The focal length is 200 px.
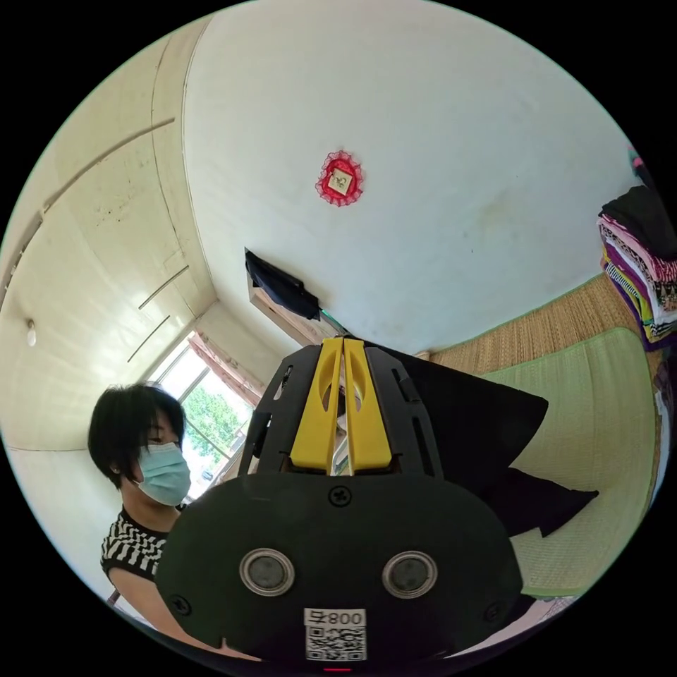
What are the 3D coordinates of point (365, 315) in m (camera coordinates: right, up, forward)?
(0.159, 0.193, 1.238)

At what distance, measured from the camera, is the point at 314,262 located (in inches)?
44.25

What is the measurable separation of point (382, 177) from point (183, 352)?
12.752ft

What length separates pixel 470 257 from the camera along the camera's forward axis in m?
0.610

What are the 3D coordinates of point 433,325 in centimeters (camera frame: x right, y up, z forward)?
(48.7, 10.9, 97.3)

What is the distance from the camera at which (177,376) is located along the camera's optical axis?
280.7 centimetres

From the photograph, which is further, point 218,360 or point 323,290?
point 218,360

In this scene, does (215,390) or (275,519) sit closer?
(275,519)

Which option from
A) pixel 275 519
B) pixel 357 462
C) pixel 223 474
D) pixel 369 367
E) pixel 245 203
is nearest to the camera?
pixel 275 519

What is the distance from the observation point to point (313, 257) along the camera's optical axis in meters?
1.097

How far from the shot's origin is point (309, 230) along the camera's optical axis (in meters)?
0.952

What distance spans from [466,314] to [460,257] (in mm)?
281

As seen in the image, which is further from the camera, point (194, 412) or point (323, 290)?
point (194, 412)

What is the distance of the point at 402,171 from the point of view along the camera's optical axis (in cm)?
50.6

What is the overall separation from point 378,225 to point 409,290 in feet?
1.118

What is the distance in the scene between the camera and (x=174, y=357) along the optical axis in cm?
281.9

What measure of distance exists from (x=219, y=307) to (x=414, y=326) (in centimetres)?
335.9

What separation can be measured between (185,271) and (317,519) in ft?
9.994

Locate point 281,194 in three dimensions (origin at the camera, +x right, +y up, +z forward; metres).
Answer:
(-0.315, 0.803, 0.846)

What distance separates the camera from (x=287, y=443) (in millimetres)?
64

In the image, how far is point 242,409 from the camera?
3.106m

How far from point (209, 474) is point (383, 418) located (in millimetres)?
4036

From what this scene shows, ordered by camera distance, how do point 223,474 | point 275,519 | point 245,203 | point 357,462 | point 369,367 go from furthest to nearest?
point 223,474, point 245,203, point 369,367, point 357,462, point 275,519
